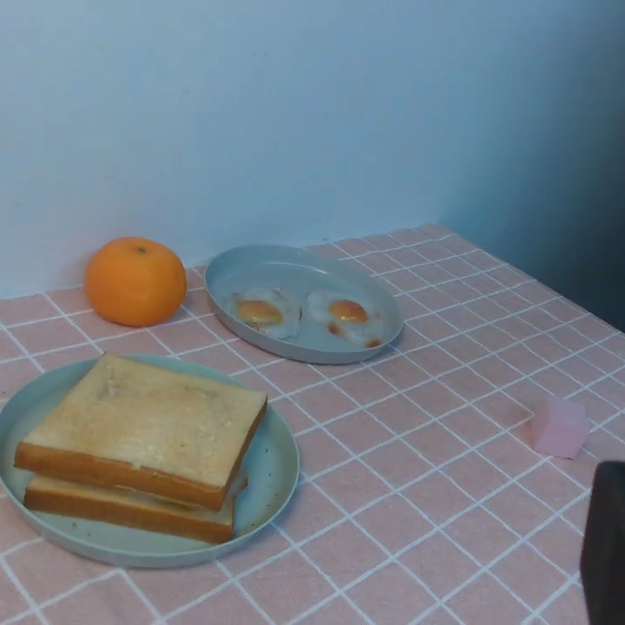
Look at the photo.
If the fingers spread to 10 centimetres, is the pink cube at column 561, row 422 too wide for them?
No.
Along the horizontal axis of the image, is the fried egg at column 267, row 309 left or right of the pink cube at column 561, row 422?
Left.
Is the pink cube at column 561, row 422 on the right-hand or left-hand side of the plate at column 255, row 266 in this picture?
Right.
